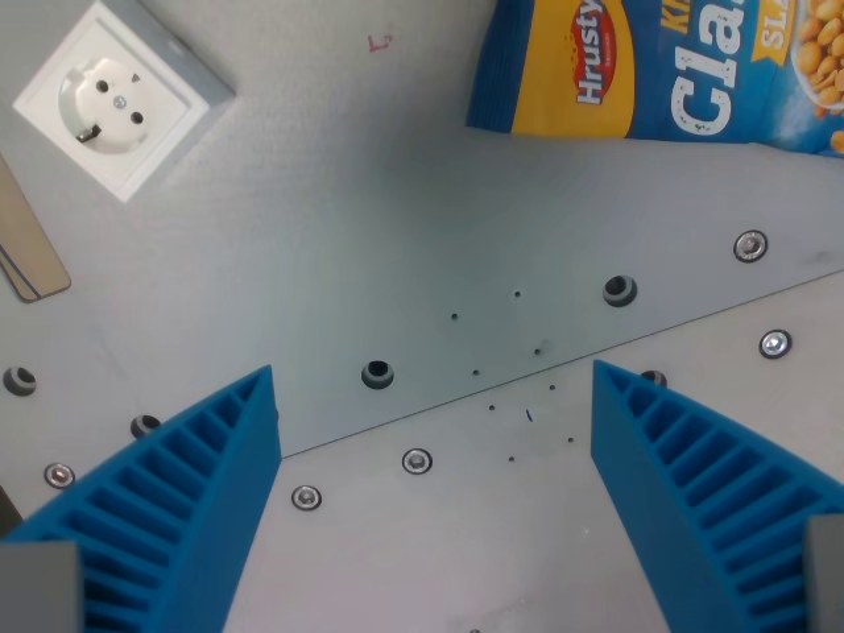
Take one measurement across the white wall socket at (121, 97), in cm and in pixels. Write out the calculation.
Real span ≈ 7.3 cm
Edges: (69, 155), (175, 38)
Span in the image = √((175 − 69)² + (155 − 38)²) = 158 px
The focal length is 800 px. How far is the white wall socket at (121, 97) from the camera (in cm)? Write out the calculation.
Distance from the camera = focal length × real span / span in the image = 800 × 7.3 / 158 = 37.0 cm
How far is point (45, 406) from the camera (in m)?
0.462
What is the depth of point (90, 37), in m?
0.344
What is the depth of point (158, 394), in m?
0.461
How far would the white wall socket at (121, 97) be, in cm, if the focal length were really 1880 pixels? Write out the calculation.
Distance from the camera = focal length × real span / span in the image = 1880 × 7.3 / 158 = 86.9 cm
